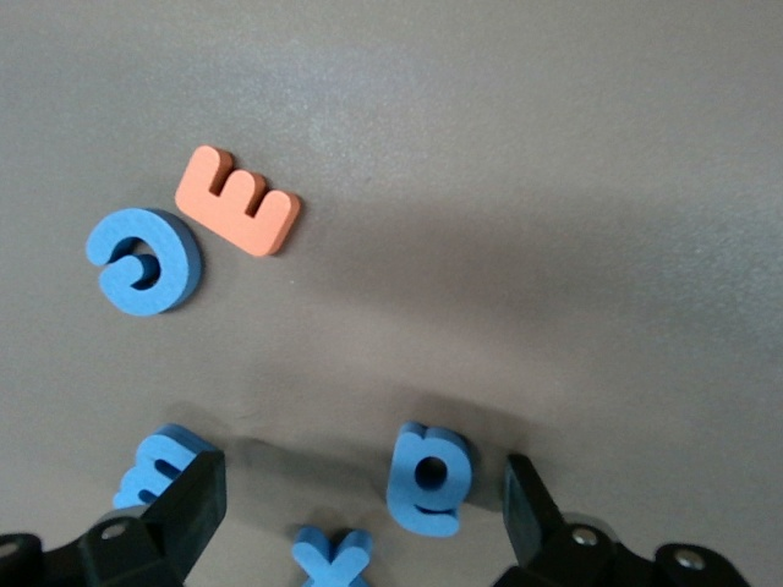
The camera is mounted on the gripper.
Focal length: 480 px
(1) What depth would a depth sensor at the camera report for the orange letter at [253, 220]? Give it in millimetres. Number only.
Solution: 132
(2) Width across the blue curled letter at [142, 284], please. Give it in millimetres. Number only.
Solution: 32
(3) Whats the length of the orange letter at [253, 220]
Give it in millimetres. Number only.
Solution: 34
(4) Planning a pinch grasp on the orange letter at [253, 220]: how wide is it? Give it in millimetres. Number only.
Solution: 20
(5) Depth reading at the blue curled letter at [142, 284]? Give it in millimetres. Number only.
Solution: 146
